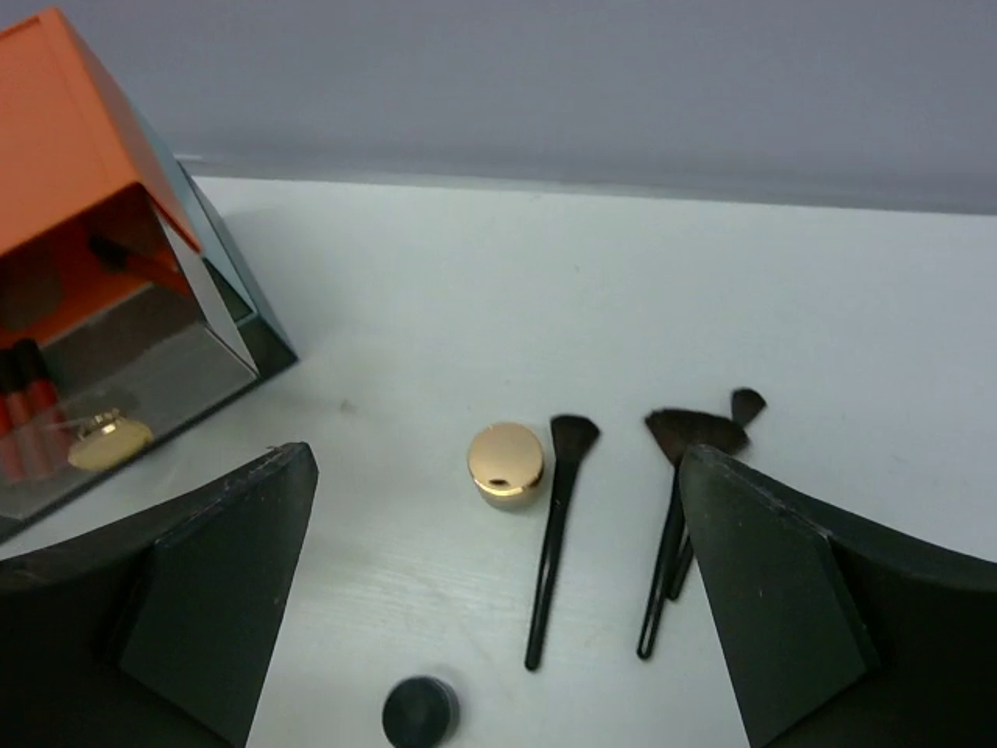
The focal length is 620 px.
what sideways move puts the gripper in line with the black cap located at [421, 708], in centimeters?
Just about 4.5 centimeters to the left.
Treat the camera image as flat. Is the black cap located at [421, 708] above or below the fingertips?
In the camera image, the black cap located at [421, 708] is below the fingertips.
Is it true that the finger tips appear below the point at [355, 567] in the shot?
No.
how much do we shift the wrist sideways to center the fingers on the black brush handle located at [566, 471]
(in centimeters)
About 5.5 centimeters to the right.
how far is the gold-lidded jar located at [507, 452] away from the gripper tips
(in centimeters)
Around 29.6 centimeters, I'd say.
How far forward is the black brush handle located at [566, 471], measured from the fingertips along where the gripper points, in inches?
6.7 inches from the fingertips.
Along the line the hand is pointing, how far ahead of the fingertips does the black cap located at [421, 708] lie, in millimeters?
10 millimeters.
